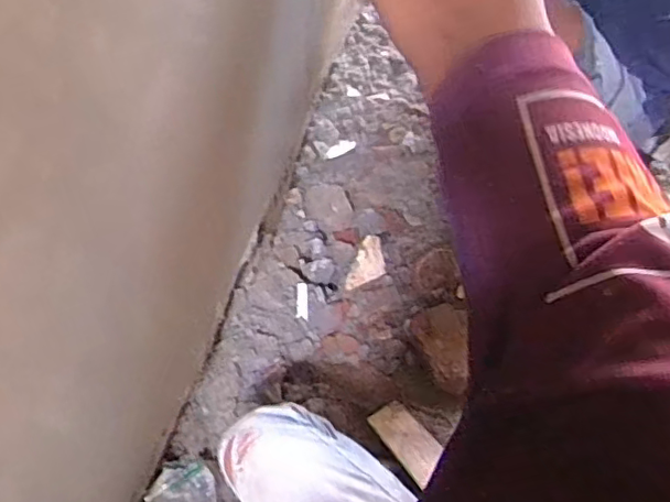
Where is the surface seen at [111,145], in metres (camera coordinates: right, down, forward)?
(-0.178, -0.084, 0.488)

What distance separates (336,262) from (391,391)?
0.907ft

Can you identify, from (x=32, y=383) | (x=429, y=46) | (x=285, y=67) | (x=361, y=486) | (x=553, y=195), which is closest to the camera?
(x=553, y=195)

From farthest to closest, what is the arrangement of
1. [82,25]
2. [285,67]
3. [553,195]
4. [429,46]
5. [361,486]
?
[285,67]
[361,486]
[82,25]
[429,46]
[553,195]

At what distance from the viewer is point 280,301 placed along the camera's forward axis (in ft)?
3.62

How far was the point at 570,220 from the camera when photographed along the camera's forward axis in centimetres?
23.9

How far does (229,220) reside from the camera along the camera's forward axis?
0.92 meters

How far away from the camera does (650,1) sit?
1.03m

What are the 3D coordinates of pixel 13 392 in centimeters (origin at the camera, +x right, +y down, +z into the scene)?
(-22.9, 10.1, 43.3)

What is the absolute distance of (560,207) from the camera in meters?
0.24

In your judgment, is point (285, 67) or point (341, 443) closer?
point (341, 443)

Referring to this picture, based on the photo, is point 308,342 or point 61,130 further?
point 308,342

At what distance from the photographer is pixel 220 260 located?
919 millimetres

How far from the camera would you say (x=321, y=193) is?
1.26 m

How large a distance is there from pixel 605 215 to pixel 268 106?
768 millimetres

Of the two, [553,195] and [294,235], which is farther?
[294,235]

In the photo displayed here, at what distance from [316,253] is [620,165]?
97.3cm

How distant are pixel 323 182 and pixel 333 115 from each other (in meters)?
0.16

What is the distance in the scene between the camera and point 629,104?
1184 mm

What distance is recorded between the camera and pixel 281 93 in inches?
38.82

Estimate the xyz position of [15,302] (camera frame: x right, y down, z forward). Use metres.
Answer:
(-0.217, 0.035, 0.412)

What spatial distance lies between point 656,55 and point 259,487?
3.219 ft

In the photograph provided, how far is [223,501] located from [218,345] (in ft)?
0.83
